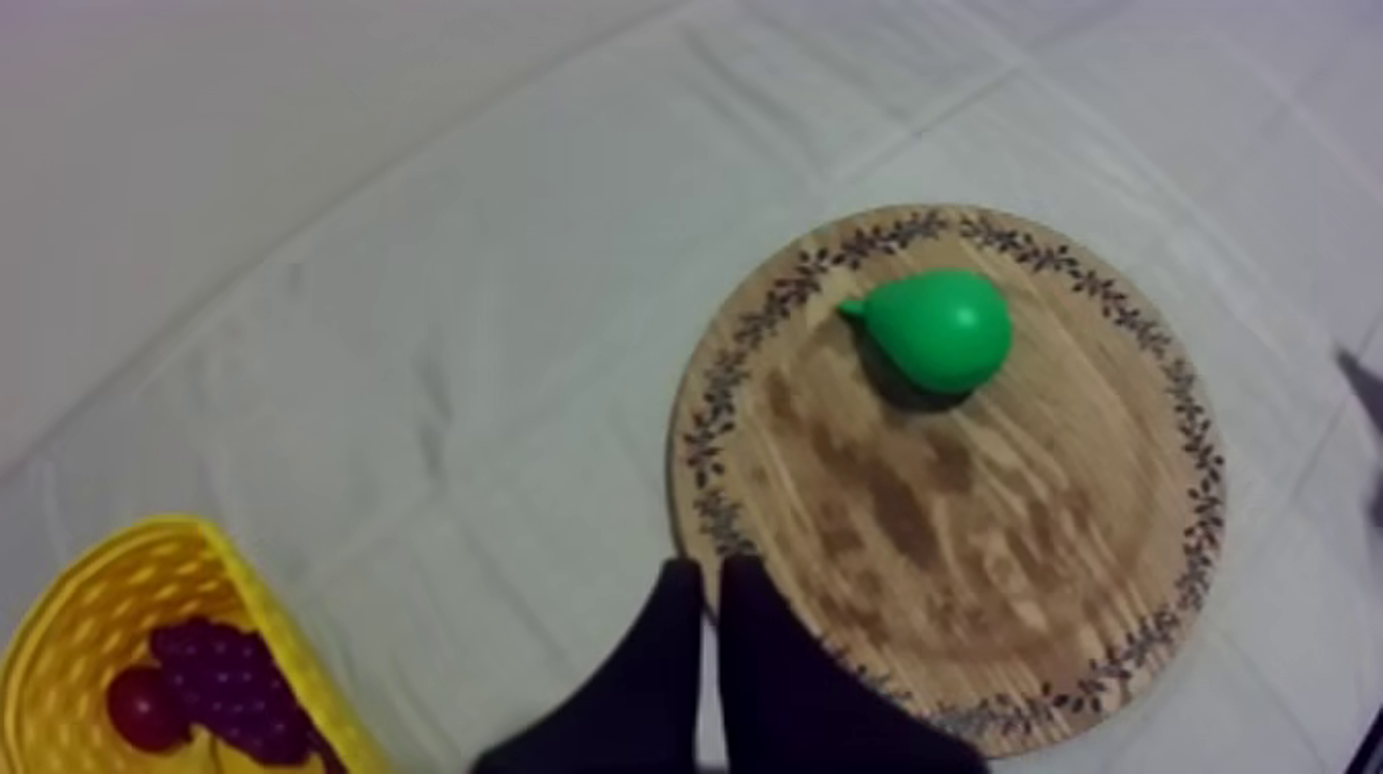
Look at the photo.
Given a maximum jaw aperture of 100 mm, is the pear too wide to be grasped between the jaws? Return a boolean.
False
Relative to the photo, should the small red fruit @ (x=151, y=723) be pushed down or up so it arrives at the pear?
Up.
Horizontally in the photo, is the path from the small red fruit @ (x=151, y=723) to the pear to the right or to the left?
Right.
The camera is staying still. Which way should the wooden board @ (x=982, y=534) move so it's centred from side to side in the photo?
Left.
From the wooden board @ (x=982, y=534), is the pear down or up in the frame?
Up.
